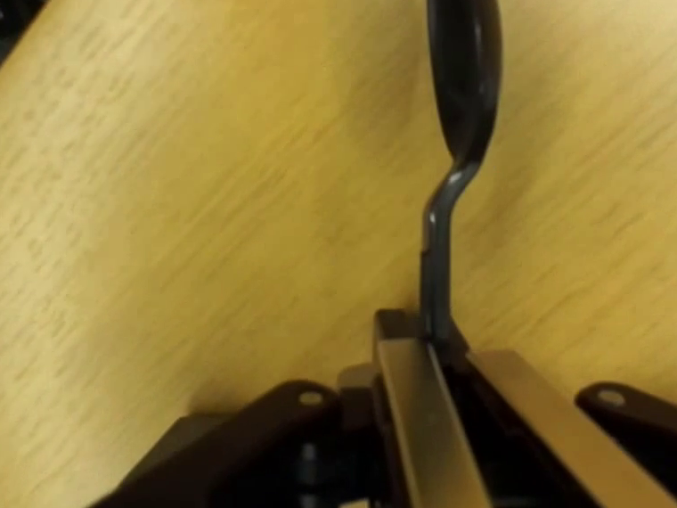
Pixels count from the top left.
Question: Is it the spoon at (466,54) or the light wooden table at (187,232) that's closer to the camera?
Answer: It's the spoon.

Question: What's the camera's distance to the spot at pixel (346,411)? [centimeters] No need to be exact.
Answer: Somewhere near 12 cm.

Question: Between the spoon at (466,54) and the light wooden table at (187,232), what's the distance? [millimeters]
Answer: About 94 mm, straight-line.

